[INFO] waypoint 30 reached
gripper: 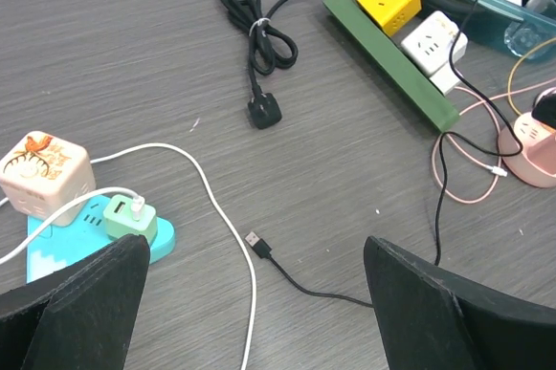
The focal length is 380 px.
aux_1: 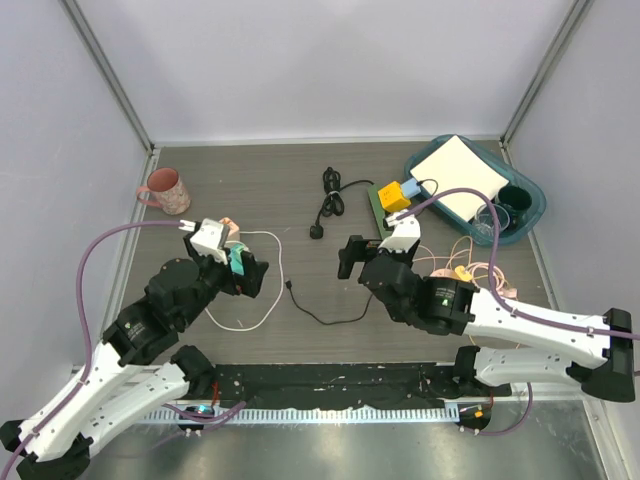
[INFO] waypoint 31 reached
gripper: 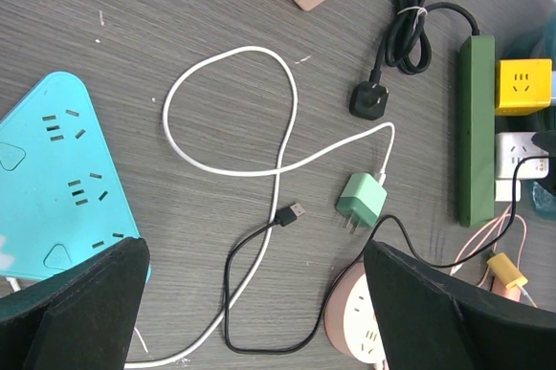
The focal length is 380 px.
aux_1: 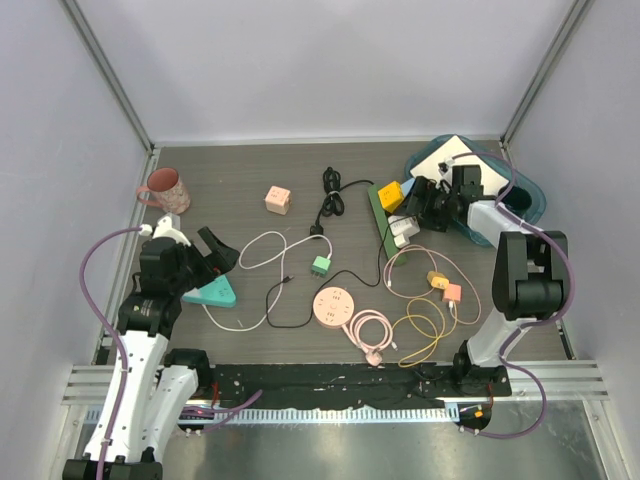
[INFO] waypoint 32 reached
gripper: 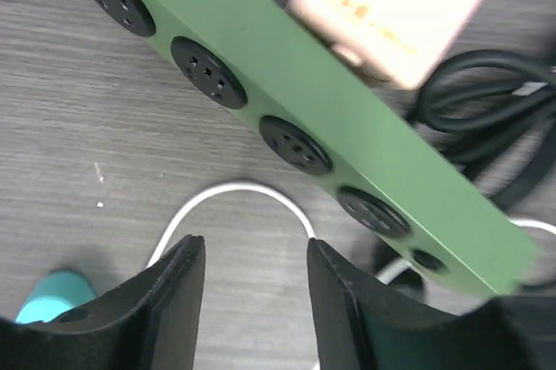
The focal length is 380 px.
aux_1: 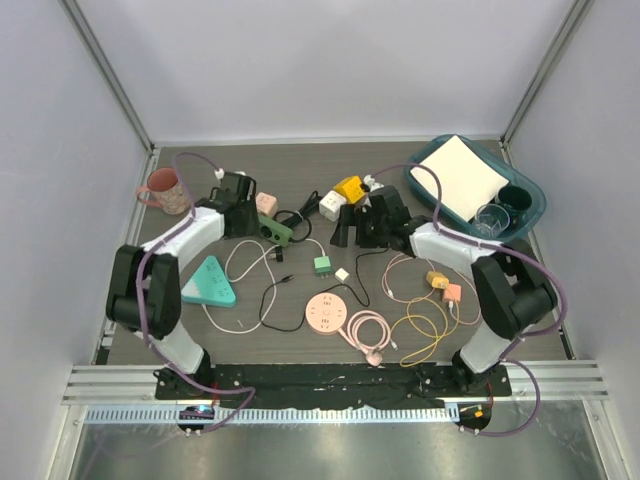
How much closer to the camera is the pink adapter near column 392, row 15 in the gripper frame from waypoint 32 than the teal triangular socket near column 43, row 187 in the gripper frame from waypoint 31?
9.6 cm.
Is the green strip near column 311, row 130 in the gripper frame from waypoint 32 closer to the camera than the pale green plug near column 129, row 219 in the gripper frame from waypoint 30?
Yes.
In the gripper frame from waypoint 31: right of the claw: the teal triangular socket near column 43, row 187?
No.
